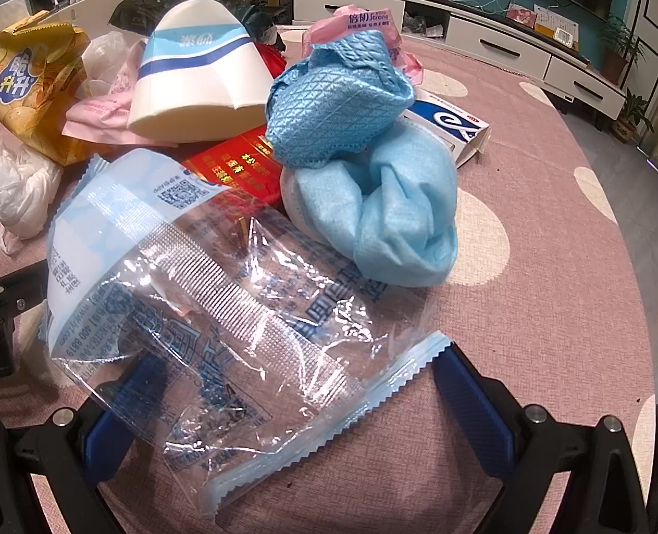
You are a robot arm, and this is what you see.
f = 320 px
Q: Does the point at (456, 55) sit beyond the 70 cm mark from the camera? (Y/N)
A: N
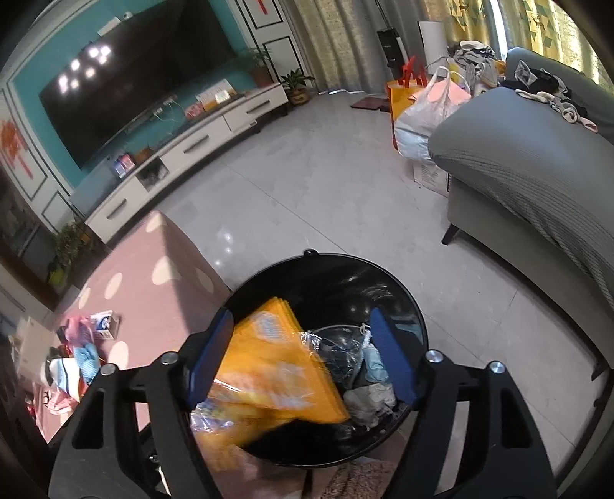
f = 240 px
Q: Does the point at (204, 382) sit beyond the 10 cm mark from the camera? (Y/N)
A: N
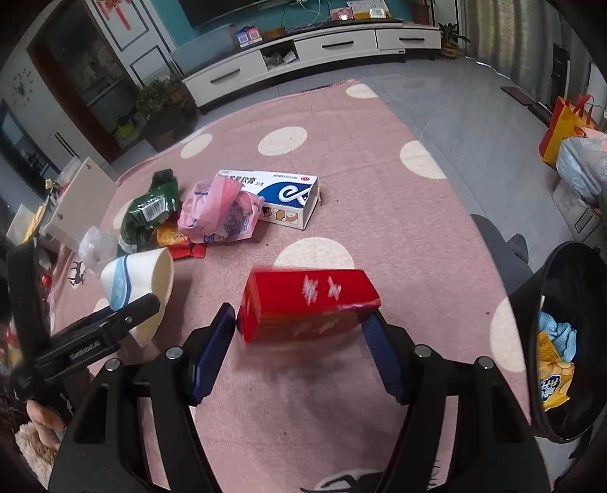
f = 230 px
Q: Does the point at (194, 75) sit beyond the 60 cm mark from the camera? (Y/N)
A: Y
